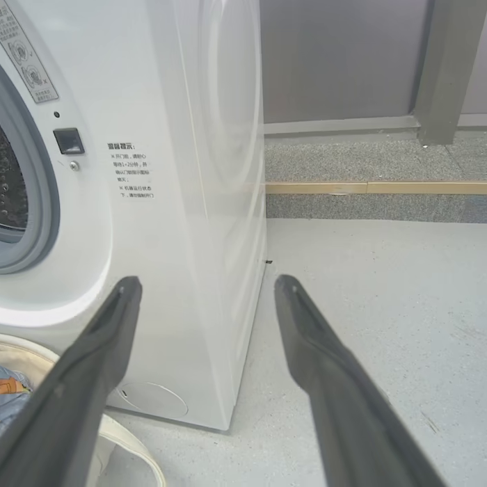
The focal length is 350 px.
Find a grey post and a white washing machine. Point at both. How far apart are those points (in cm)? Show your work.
Grey post: at (450, 81), depth: about 89.6 cm
White washing machine: at (17, 134), depth: about 29.4 cm
Gap across the image: about 87.4 cm
Depth gap = 89.6 - 29.4 = 60.2 cm
Total distance = sqrt(gap across the image^2 + depth gap^2) = sqrt(87.4^2 + 60.2^2) = 106.1 cm
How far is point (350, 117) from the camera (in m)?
1.14
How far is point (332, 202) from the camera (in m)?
0.93
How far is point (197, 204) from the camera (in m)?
0.30
